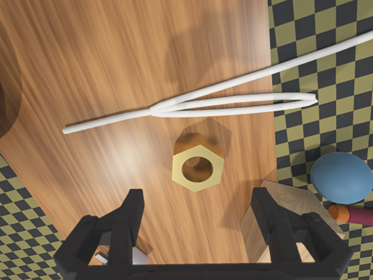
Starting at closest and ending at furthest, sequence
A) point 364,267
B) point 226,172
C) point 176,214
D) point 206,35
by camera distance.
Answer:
point 206,35
point 226,172
point 176,214
point 364,267

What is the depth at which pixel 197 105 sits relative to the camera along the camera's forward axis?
155 millimetres

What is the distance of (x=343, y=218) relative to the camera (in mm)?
192

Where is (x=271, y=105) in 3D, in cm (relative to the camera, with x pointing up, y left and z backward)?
(2.6, -6.3, -15.6)

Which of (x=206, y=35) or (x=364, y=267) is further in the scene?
(x=364, y=267)

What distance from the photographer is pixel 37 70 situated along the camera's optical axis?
0.150 m

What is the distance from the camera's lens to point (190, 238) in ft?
0.747

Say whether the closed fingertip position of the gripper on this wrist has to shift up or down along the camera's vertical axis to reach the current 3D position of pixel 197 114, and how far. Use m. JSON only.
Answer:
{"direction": "up", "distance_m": 0.051}

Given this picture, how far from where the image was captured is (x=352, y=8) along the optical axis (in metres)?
0.131

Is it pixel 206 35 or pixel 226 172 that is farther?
pixel 226 172

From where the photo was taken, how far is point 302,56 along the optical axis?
0.141 m

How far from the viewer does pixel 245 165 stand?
184 mm

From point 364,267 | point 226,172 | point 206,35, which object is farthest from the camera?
point 364,267

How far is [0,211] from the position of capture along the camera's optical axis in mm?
213

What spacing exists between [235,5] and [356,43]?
0.270 ft

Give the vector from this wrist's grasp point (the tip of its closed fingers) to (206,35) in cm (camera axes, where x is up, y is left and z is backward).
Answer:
(10.1, -0.6, -1.9)

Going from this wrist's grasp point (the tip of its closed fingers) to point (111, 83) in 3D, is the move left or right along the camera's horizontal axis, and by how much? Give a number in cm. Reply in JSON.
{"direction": "left", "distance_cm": 6.1}

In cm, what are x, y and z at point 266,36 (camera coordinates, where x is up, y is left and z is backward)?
(6.8, -5.3, -13.9)

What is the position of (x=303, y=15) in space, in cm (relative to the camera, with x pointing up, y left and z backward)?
(7.9, -7.4, -13.4)

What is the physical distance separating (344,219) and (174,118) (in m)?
0.180

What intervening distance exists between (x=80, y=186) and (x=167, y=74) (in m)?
0.132

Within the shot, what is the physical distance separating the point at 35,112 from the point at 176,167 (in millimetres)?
118

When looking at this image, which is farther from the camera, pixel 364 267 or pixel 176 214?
pixel 364 267

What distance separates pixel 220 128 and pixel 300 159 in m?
0.077

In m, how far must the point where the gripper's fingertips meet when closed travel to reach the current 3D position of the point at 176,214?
0.103

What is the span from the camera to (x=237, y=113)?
15.7 cm

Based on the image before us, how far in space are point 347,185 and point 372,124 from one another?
5.9cm
